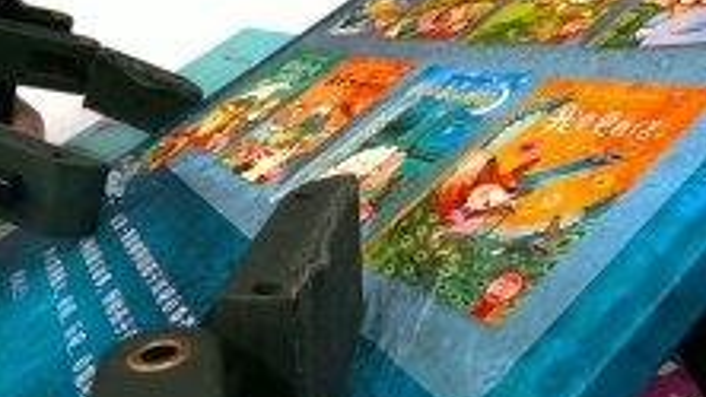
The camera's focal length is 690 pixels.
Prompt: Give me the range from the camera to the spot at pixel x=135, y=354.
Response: 7 centimetres

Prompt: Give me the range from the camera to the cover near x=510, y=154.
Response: 11 centimetres

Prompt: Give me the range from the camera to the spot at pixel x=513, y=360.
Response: 7 centimetres

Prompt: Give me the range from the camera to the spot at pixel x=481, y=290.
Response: 8 centimetres

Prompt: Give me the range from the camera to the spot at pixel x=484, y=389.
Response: 7 centimetres

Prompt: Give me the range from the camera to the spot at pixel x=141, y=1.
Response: 43 centimetres

